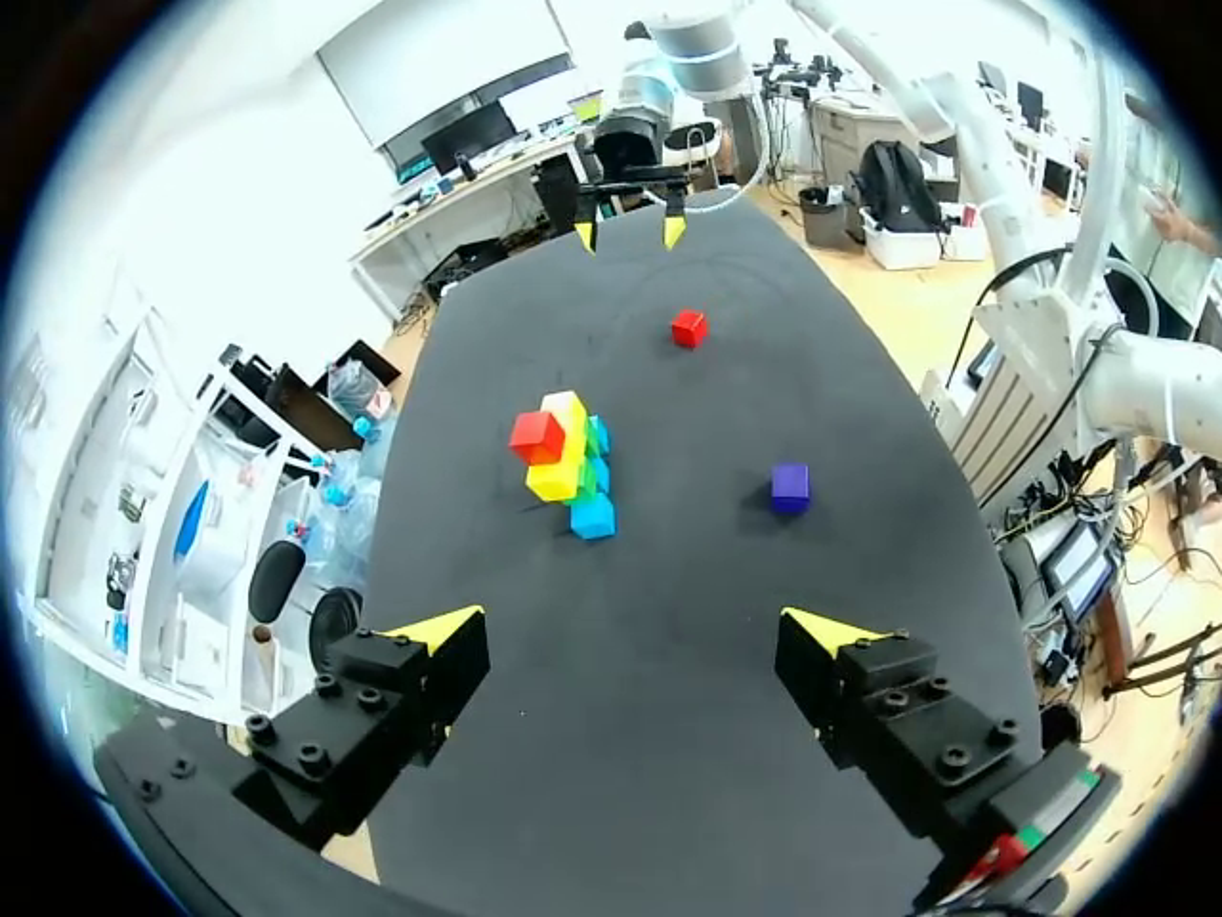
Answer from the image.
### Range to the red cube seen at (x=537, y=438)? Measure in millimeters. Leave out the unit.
291

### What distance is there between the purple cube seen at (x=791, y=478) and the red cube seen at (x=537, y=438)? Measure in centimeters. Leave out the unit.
20.2

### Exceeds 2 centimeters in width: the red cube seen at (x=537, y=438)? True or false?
True.

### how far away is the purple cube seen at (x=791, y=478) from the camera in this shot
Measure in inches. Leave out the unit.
12.1

